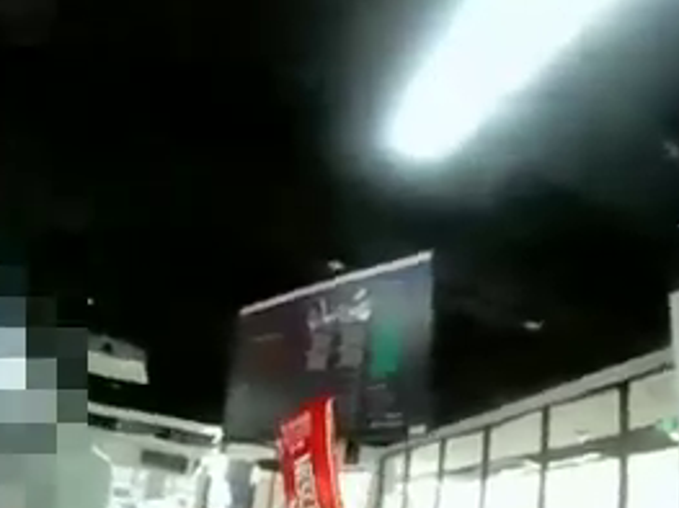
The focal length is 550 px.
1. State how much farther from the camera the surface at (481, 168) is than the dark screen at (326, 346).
Approx. 1.4 m.
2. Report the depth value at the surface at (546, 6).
Approx. 1.6 m.
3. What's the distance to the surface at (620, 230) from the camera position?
Approx. 2.6 m.
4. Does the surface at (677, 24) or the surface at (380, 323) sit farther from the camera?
The surface at (677, 24).
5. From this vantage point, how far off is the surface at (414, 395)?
Approx. 0.9 m.
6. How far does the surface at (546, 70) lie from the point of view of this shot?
Approx. 2.0 m.
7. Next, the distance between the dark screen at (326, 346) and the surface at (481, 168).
Approx. 1.6 m.
